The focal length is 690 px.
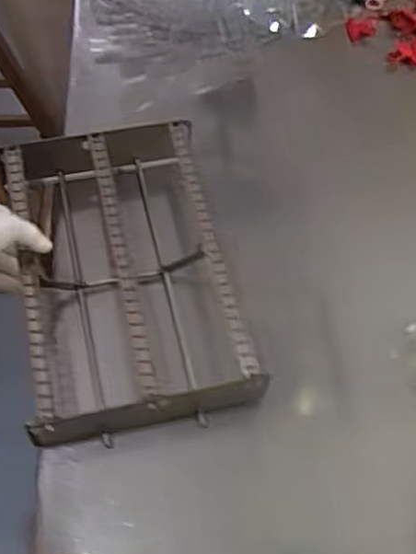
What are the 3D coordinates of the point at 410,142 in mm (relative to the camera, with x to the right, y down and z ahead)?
(310, -207, 1072)

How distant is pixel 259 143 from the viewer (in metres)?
1.225

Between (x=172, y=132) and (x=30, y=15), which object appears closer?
(x=172, y=132)

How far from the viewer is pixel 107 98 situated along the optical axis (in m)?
0.950

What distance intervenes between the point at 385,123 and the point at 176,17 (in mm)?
364

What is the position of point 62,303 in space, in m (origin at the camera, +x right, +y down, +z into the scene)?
(-0.148, 0.027, 0.691)

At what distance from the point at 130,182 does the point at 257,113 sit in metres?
0.431

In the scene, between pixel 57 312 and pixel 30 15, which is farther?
pixel 30 15

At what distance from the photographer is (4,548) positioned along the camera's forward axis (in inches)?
54.27

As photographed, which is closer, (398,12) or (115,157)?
(115,157)

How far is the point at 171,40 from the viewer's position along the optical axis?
34.97 inches

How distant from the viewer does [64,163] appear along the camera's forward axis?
0.731m

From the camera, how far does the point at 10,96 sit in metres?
1.434

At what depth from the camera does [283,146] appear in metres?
1.196

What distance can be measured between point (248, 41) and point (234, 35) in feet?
0.085

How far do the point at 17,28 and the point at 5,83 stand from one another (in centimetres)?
11.2

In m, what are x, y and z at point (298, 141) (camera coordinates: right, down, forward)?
(0.152, -0.228, 1.167)

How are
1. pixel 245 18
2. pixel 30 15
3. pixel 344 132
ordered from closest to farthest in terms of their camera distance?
pixel 245 18 → pixel 344 132 → pixel 30 15

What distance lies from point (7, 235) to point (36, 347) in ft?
0.326

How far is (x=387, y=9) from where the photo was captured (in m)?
0.960

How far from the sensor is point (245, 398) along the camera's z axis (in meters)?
0.615

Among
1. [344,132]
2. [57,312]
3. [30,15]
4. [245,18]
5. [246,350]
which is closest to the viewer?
[246,350]

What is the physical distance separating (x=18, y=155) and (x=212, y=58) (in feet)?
1.018
